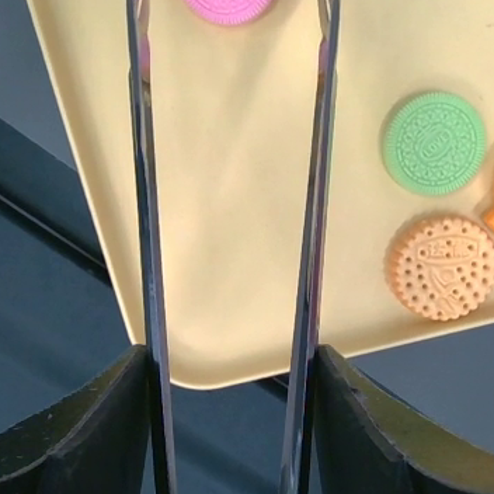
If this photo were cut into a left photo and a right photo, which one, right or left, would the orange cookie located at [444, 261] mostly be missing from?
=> left
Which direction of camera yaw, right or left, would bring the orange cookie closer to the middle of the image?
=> right
